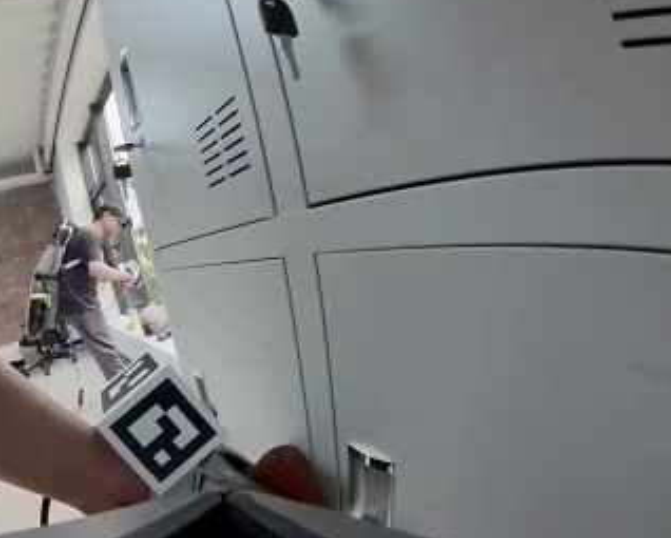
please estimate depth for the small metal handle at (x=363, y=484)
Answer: about 22.5 centimeters
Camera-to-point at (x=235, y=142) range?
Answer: about 24.2 centimeters
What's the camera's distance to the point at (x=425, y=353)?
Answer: about 17.9 centimeters
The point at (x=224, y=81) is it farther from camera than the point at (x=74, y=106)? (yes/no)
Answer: no
